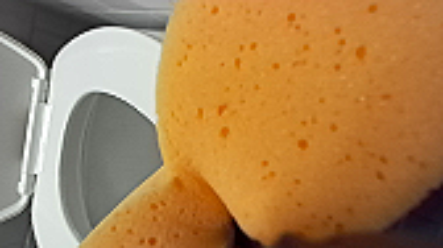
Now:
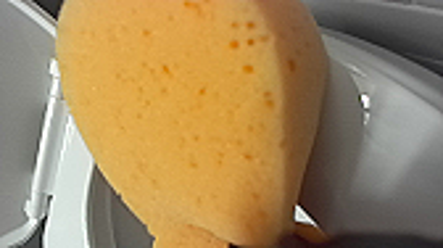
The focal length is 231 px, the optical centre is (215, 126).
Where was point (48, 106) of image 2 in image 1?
[30, 109]
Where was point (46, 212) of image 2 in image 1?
[33, 189]
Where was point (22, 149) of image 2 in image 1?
[13, 141]
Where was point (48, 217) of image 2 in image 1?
[35, 194]
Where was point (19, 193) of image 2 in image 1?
[11, 178]
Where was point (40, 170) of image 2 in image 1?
[27, 155]
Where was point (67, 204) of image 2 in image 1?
[46, 177]
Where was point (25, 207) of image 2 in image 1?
[17, 187]
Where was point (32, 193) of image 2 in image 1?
[22, 175]
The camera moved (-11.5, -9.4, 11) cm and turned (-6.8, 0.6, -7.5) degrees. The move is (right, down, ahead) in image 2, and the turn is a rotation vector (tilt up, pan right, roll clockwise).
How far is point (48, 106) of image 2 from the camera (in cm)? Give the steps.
In image 1: (30, 109)
Lens distortion: small
Corrected for the turn = (30, 109) rotated by (6.8, -0.6, 7.5) degrees = (28, 56)
Disparity in y = 56 − 106 = -50 px
Pixels from centre = 56 − 126 = -70 px
Depth = (focal length × move down − pixels from centre × move ahead) / disparity = (231 × (-9.4) − (-70) × 11) / (-50) = (-2171.4 − (-770)) / (-50) = -1401.4 / (-50) = 28.0 cm
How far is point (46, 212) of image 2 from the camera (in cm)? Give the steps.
In image 1: (33, 189)
Lens distortion: small
Corrected for the turn = (33, 189) rotated by (6.8, -0.6, 7.5) degrees = (28, 137)
Disparity in y = 137 − 212 = -75 px
Pixels from centre = 137 − 126 = 11 px
Depth = (focal length × move down − pixels from centre × move ahead) / disparity = (231 × (-9.4) − 11 × 11) / (-75) = (-2171.4 − 121) / (-75) = -2292.4 / (-75) = 30.6 cm
